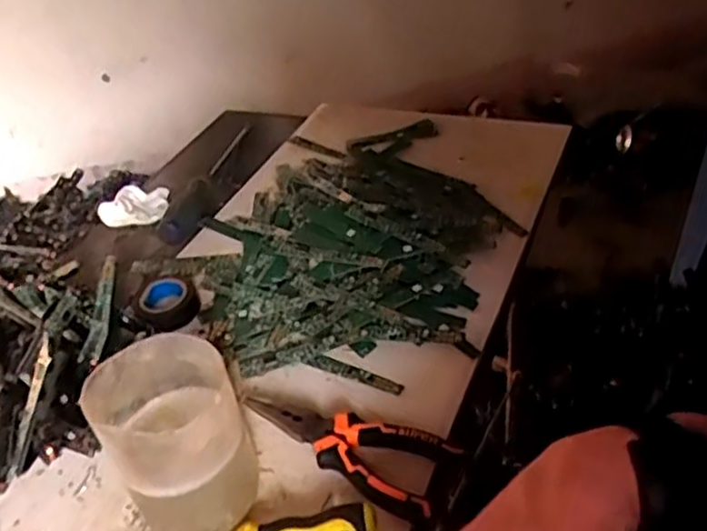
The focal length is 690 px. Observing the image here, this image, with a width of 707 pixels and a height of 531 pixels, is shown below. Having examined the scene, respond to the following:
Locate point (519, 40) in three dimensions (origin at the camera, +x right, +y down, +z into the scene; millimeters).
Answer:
(346, -469, 1430)

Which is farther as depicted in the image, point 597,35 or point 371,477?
point 597,35

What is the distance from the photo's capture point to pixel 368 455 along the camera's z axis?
1.422ft

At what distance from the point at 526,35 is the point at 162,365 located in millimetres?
1222

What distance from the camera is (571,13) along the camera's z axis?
1.290 metres

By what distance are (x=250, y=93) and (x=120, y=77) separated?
26.6 cm

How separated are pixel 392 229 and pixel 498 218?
10.0 centimetres

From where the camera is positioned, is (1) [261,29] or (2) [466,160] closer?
(2) [466,160]

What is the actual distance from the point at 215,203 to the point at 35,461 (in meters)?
0.310

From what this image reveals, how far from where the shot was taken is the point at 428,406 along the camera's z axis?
470 mm

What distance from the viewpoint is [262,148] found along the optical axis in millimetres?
898

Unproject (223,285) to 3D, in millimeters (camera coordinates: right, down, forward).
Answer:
(-108, 16, 565)

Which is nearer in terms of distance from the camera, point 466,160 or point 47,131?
point 466,160

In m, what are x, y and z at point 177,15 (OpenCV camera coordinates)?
(-0.322, -0.457, 1.257)

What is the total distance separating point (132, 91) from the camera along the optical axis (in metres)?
1.302

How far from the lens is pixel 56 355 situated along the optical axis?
0.429 metres

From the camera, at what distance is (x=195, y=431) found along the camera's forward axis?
34.8 centimetres

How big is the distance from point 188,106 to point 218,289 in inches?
35.69

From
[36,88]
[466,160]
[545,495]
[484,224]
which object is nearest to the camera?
[545,495]

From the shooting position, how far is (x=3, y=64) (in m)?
1.243

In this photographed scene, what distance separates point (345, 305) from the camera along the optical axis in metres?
0.523

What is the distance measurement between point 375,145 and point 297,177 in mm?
98

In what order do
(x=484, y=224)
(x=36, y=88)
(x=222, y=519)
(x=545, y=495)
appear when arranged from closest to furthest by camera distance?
1. (x=545, y=495)
2. (x=222, y=519)
3. (x=484, y=224)
4. (x=36, y=88)
